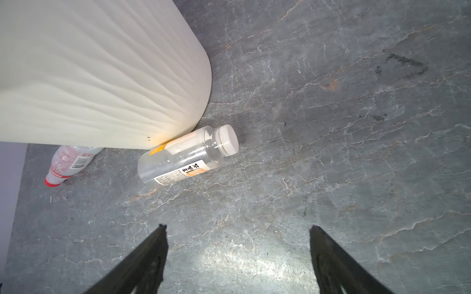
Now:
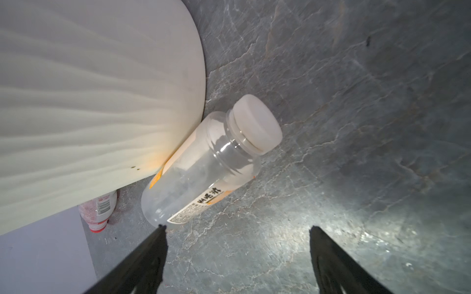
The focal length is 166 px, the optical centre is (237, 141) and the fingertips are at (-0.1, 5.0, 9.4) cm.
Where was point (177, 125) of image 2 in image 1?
[182, 124]
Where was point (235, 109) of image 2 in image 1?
[220, 129]
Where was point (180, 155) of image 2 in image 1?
[183, 140]
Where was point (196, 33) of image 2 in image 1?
[211, 80]
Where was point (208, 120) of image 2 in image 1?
[205, 128]
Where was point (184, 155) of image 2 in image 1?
[186, 141]
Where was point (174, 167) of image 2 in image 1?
[175, 146]
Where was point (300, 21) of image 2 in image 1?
[263, 102]
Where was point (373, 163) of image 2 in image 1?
[274, 177]
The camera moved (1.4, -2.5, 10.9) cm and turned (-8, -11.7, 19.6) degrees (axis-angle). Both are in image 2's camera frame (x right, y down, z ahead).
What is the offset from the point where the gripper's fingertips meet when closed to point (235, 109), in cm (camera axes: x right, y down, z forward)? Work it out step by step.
Match in image 1: (220, 129)
Lens distortion: small, but non-square pixels can throw off triangulation
Depth by eye: about 10.7 cm
Right of the camera = (x - centre x) * depth / focal length = (235 - 237) * 10.7 / 166 = -0.1 cm
Down from the camera = (y - centre y) * depth / focal length = (109 - 141) * 10.7 / 166 = -2.1 cm
From the fingertips = (right, down, depth) - fingertips = (-0.1, -2.1, 10.7) - (-0.1, 5.0, 9.4) = (0.0, -7.1, 1.3) cm
Between the fingers? no
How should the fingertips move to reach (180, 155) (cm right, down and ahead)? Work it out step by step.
Match in image 1: (183, 140)
Lens distortion: small
Corrected for the turn = (183, 140) rotated by (8, 11.7, -19.6) degrees = (217, 130)
Shift in x = 217 - 180 = 37 px
Pixels from centre = 217 - 237 = -20 px
Depth = (focal length * move right - pixels from centre * move ahead) / shift = (166 * 1.4 - (-20) * 10.9) / 37 = (232.4 - (-218)) / 37 = 450.4 / 37 = 12.2 cm
Right of the camera = (x - centre x) * depth / focal length = (180 - 237) * 12.2 / 166 = -4.2 cm
Down from the camera = (y - centre y) * depth / focal length = (155 - 141) * 12.2 / 166 = 1.0 cm
From the fingertips = (right, down, depth) - fingertips = (-4.2, 1.0, 12.2) - (-0.1, 5.0, 9.4) = (-4.1, -4.0, 2.8) cm
Between the fingers? no
